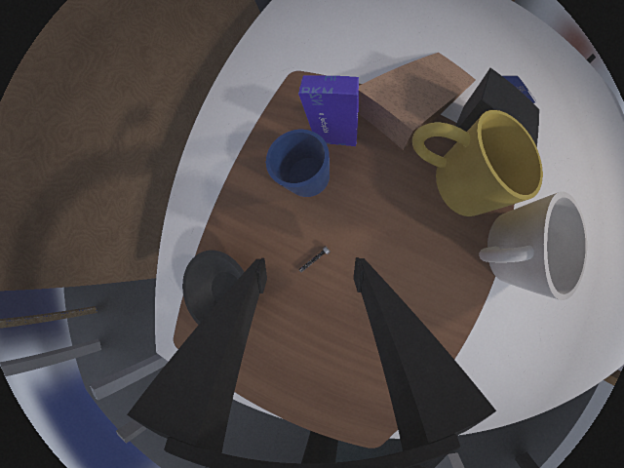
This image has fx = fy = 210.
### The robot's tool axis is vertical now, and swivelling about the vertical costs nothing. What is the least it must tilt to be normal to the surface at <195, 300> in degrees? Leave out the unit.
53

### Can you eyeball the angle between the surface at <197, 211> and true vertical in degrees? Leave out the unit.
90

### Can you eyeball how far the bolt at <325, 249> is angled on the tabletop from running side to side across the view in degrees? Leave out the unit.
39

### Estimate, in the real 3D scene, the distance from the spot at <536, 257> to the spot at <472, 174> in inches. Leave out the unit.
3

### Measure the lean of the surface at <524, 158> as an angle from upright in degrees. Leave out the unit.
0

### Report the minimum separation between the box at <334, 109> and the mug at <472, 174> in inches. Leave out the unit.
2

